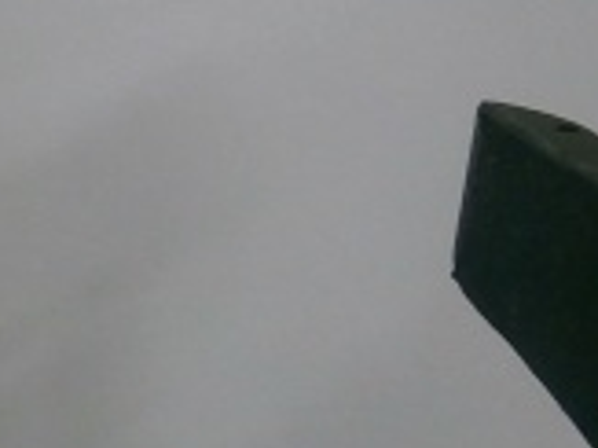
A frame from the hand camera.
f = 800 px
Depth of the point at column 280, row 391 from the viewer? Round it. 0.18 m
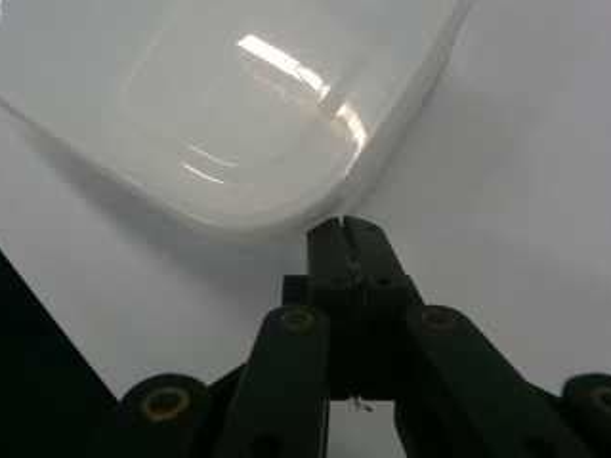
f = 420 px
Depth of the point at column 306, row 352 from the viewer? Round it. 0.06 m
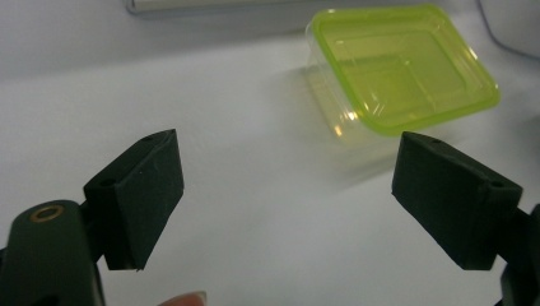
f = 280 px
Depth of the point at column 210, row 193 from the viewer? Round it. 0.18 m
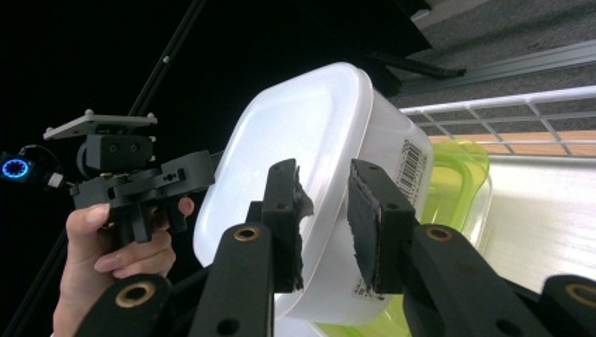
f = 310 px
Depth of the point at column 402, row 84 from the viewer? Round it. 1.65 m
